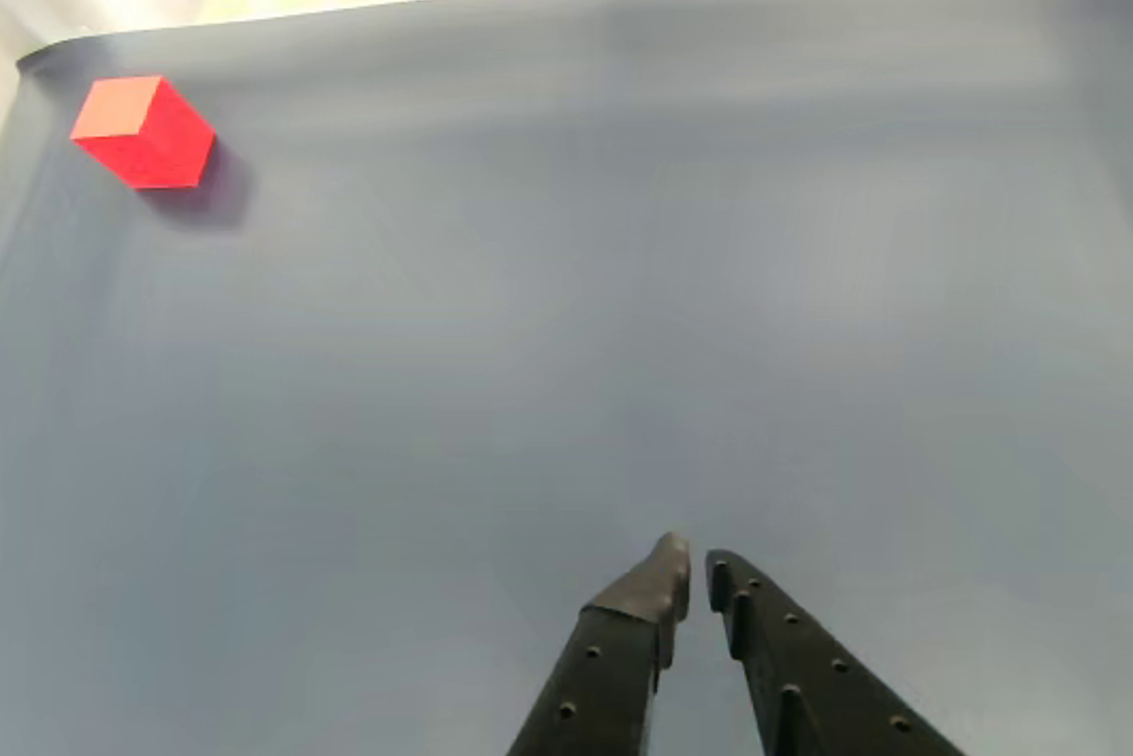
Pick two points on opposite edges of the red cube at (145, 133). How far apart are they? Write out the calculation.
True size ≈ 4.3 cm
Edge pixels: (114, 174), (179, 92)
Size in the image = sqrt((179 - 114)^2 + (174 - 92)^2) = 105 px
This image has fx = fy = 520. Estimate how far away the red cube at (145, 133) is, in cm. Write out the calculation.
Distance = focal length * true size / size in the image = 520 * 4.3 / 105 = 21.3 cm
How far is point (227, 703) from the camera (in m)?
0.16
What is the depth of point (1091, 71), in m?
0.20
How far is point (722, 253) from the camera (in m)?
0.19
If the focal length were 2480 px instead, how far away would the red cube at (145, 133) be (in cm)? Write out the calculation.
Distance = focal length * true size / size in the image = 2480 * 4.3 / 105 = 101.6 cm
